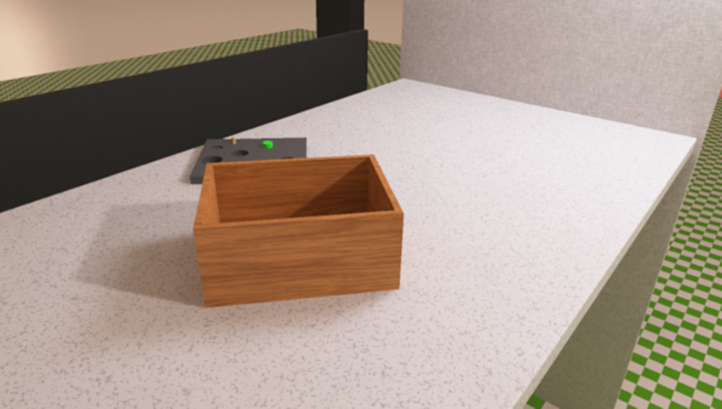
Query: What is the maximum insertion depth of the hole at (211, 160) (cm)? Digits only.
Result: 1
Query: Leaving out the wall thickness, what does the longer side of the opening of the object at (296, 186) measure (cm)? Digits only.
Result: 19
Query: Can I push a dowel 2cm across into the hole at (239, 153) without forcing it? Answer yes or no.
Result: Yes
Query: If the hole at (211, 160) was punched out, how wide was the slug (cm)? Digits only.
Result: 3
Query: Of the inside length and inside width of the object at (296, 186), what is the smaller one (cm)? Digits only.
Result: 14
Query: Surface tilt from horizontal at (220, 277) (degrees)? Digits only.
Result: 90
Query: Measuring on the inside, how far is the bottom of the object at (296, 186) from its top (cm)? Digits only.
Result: 8
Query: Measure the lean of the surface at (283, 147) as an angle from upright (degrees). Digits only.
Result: 90
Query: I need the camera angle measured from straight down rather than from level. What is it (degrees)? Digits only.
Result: 62
